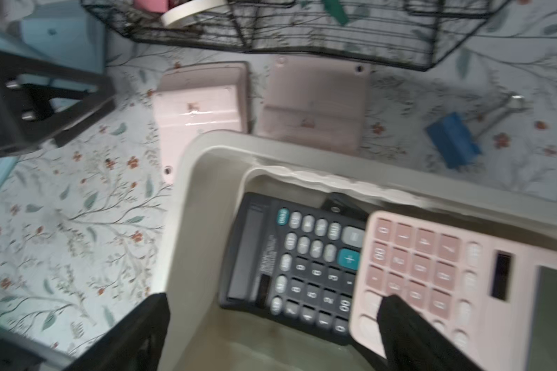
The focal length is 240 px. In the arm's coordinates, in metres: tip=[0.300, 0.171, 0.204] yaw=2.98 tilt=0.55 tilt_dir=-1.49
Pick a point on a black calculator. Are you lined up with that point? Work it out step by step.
Black calculator: at (294, 245)
Where the gripper would land: (299, 233)
Offset right in the picture ≈ -0.005 m
Offset up in the picture ≈ -0.011 m
Picture right, in the arm's axes = (cos(yaw), sin(yaw)) = (cos(2.98), sin(2.98)) = (-0.987, 0.161)
Picture up, in the arm's axes = (-sin(yaw), cos(yaw)) = (-0.161, -0.987)
Move = offset right × picture right + offset up × picture up = -0.005 × (-0.987, 0.161) + (-0.011) × (-0.161, -0.987) = (0.007, 0.010) m
Goal = tip + move = (0.300, 0.171) + (0.007, 0.010) = (0.307, 0.181) m
Distance to move = √(0.007² + 0.010²) = 0.012 m
Lined up (within 0.02 m)? 0.012 < 0.02, so yes
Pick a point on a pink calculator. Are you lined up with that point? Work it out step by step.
Pink calculator: at (516, 301)
Where the gripper would land: (299, 233)
Offset right in the picture ≈ 0.160 m
Offset up in the picture ≈ -0.030 m
Picture right, in the arm's axes = (cos(yaw), sin(yaw)) = (cos(2.98), sin(2.98)) = (-0.987, 0.161)
Picture up, in the arm's axes = (-sin(yaw), cos(yaw)) = (-0.161, -0.987)
Move = offset right × picture right + offset up × picture up = 0.160 × (-0.987, 0.161) + (-0.030) × (-0.161, -0.987) = (-0.153, 0.055) m
Goal = tip + move = (0.300, 0.171) + (-0.153, 0.055) = (0.147, 0.226) m
Distance to move = √((-0.153)² + 0.055²) = 0.163 m
Lined up (within 0.02 m)? 0.163 ≥ 0.02, so no
